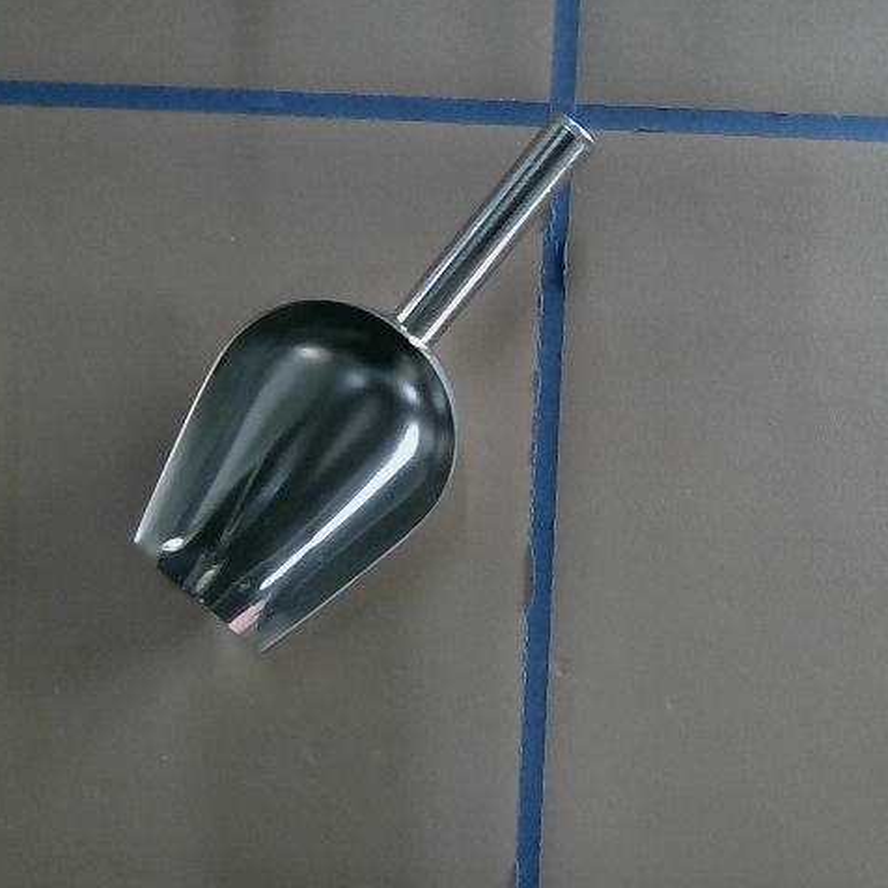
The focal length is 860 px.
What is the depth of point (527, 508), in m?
0.359
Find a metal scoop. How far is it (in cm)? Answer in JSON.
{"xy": [310, 457], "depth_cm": 33.0}
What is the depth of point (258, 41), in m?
0.353
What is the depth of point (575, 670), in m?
0.362
